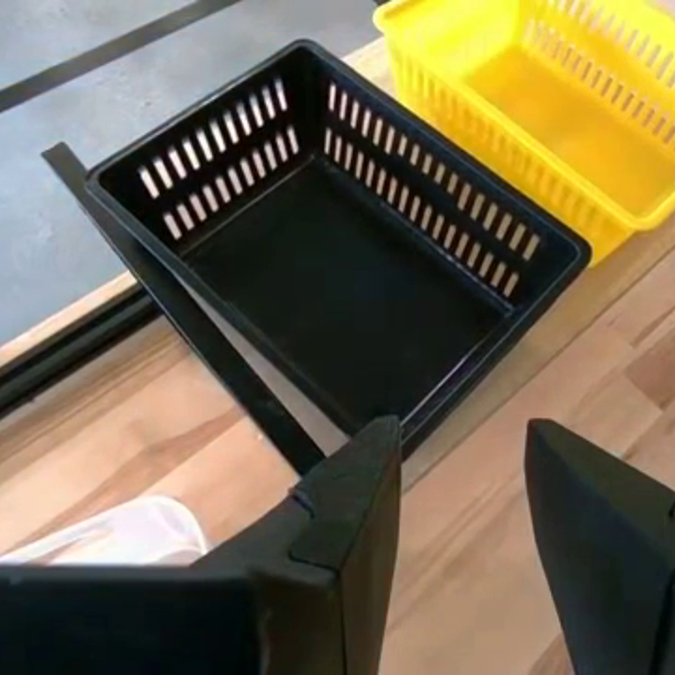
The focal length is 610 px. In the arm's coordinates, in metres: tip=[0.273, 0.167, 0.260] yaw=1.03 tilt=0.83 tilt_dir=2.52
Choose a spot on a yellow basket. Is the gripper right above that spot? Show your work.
Yellow basket: pixel (584, 104)
Spot straight below the gripper: (399, 594)
Offset right in the picture ≈ 0.098 m
Offset up in the picture ≈ 0.251 m
Picture right, in the arm's axes = (cos(yaw), sin(yaw)) = (cos(1.03), sin(1.03)) = (0.515, 0.857)
Picture up, in the arm's axes = (-sin(yaw), cos(yaw)) = (-0.857, 0.515)
Move = offset right * picture right + offset up * picture up = 0.098 * (0.515, 0.857) + 0.251 * (-0.857, 0.515) = (-0.165, 0.213) m
Goal = tip + move = (0.273, 0.167) + (-0.165, 0.213) = (0.108, 0.380) m
Distance to move = sqrt((-0.165)^2 + 0.213^2) = 0.269 m
Lined up (within 0.02 m)? 0.269 >= 0.02, so no
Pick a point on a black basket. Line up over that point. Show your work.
Black basket: pixel (332, 233)
Spot straight below the gripper: (399, 594)
Offset right in the picture ≈ -0.040 m
Offset up in the picture ≈ 0.144 m
Picture right, in the arm's axes = (cos(yaw), sin(yaw)) = (cos(1.03), sin(1.03)) = (0.515, 0.857)
Picture up, in the arm's axes = (-sin(yaw), cos(yaw)) = (-0.857, 0.515)
Move = offset right * picture right + offset up * picture up = -0.040 * (0.515, 0.857) + 0.144 * (-0.857, 0.515) = (-0.144, 0.040) m
Goal = tip + move = (0.273, 0.167) + (-0.144, 0.040) = (0.129, 0.207) m
Distance to move = sqrt((-0.144)^2 + 0.040^2) = 0.149 m
Lined up to begin with (within 0.02 m)? 0.149 >= 0.02, so no
